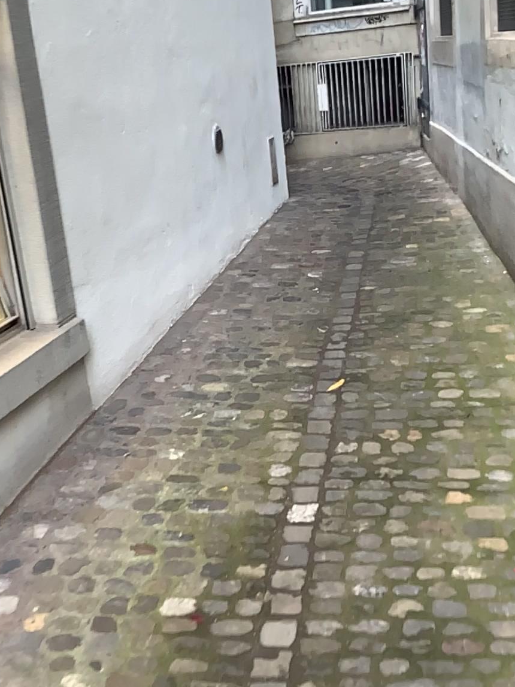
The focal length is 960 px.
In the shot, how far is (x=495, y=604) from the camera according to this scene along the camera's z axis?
7.77ft

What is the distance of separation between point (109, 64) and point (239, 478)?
1796mm

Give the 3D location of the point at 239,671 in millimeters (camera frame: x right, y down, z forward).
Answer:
(-41, 751, 2246)

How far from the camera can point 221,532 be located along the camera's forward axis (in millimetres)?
2776

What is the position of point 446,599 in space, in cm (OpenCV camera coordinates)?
(46, 63, 240)

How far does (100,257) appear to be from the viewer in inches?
144

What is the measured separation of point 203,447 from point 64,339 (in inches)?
24.1

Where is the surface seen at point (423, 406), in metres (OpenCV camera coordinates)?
(0.58, 0.22, 3.38)

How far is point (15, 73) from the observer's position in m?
3.15

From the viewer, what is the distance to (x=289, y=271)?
491 centimetres

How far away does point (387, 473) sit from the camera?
9.81ft

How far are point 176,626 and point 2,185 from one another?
65.9 inches

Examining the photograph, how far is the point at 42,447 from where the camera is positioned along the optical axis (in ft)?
10.7

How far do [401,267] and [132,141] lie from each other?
1.54 m

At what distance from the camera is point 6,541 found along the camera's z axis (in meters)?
2.81

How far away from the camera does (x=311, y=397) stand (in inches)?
140
